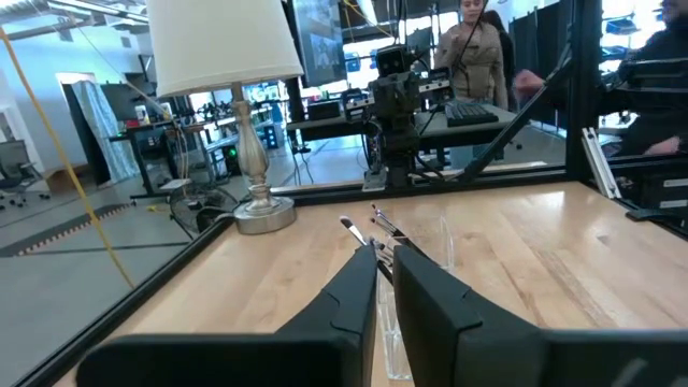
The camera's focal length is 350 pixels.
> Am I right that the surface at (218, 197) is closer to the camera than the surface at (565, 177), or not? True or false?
false
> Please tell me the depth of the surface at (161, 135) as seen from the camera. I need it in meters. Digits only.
4.66
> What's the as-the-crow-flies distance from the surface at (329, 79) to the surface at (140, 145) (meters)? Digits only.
4.17
